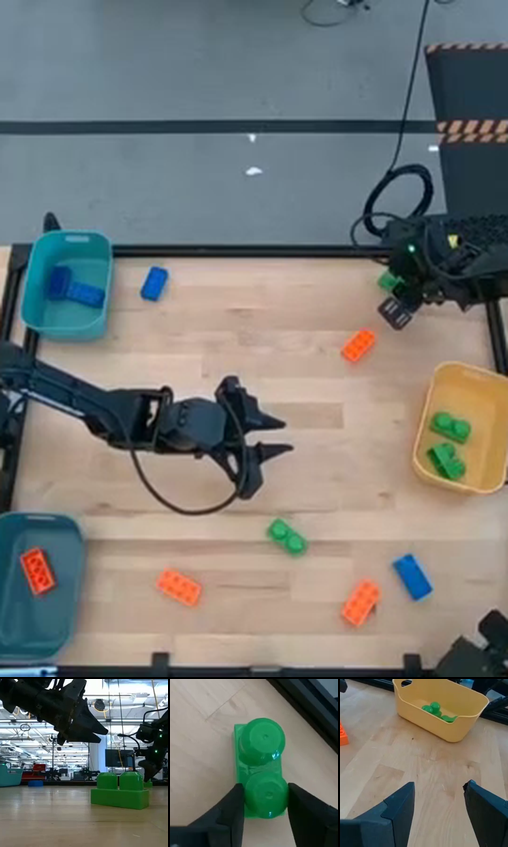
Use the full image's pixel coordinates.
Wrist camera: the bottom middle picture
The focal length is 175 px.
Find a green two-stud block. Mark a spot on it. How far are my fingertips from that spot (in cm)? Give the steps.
Where the fingertips would meet: pixel (264, 791), depth ≈ 10.9 cm
Green two-stud block: pixel (260, 768), depth ≈ 10.3 cm
Forward = object depth − fingertip depth = 10.3 − 10.9 = -0.6 cm
Right of the fingertips ≈ -0.3 cm
Down from the fingertips ≈ -1.4 cm
Distance = √(forward² + right² + down²) = √((-0.6)² + (-0.3)² + (-1.4)²) = 1.6 cm
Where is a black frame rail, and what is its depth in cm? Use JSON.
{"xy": [327, 722], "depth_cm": 12.6}
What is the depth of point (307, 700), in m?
0.124
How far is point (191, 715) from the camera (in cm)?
11.6
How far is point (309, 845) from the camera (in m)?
0.071
